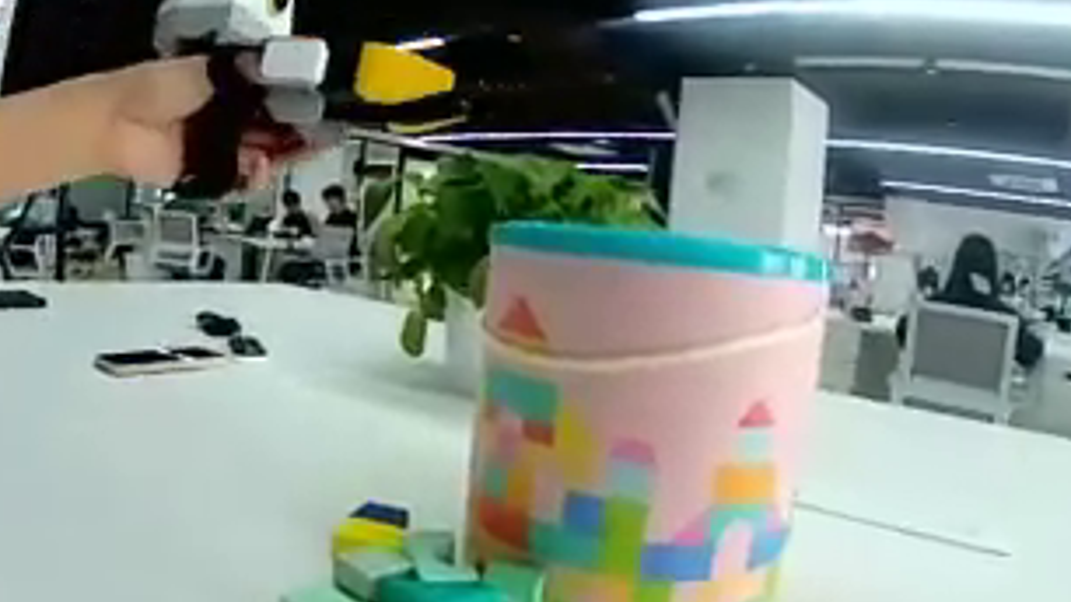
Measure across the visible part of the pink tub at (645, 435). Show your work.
Physical span ~ 17.0 cm
Edges: (479, 417), (799, 447)
Span in the image = sqrt((799 - 479)**2 + (447 - 417)**2) = 321 px
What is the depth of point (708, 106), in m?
5.103
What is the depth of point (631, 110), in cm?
540.3
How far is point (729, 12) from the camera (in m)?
4.057
